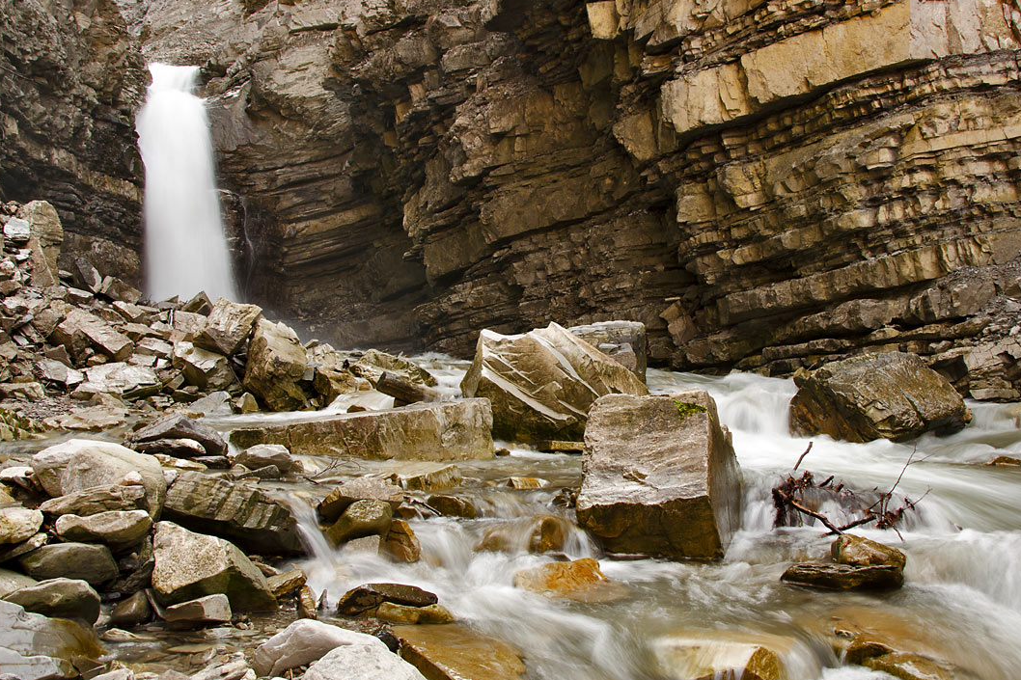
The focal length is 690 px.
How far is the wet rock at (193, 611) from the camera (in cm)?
331.6
